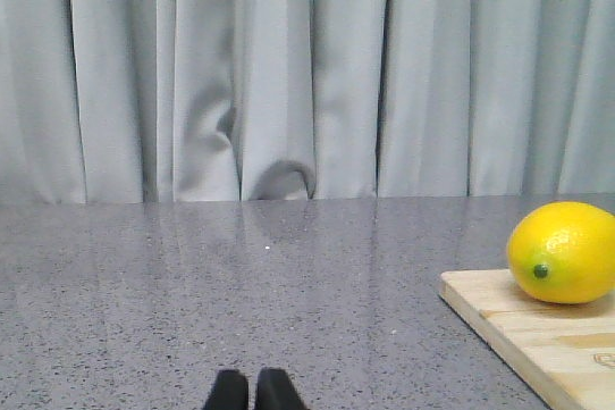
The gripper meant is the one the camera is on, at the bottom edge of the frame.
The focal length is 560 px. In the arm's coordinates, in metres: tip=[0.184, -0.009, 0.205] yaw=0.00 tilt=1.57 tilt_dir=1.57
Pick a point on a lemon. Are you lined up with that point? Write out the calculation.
Lemon: at (561, 249)
Going straight down, the gripper lands: below the image
Gap right in the image ≈ 0.186 m
Gap up in the image ≈ 0.209 m
Image right, in the arm's axes = (cos(yaw), sin(yaw)) = (cos(0.00), sin(0.00)) = (1.000, 0.000)
Image up, in the arm's axes = (-sin(yaw), cos(yaw)) = (0.000, 1.000)
Move = gap right × image right + gap up × image up = 0.186 × (1.000, 0.000) + 0.209 × (0.000, 1.000) = (0.186, 0.209) m
Goal = tip + move = (0.184, -0.009) + (0.186, 0.209) = (0.370, 0.200) m
Distance to move = √(0.186² + 0.209²) = 0.280 m
Lined up (within 0.02 m)? 0.280 ≥ 0.02, so no
